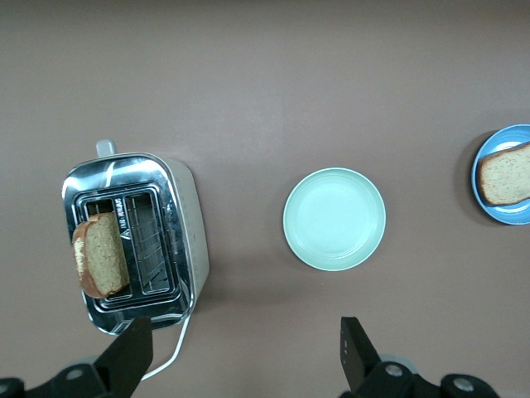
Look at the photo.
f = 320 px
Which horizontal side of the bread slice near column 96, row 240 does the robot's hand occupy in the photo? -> right
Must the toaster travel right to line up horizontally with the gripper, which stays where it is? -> yes
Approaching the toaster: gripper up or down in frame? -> up
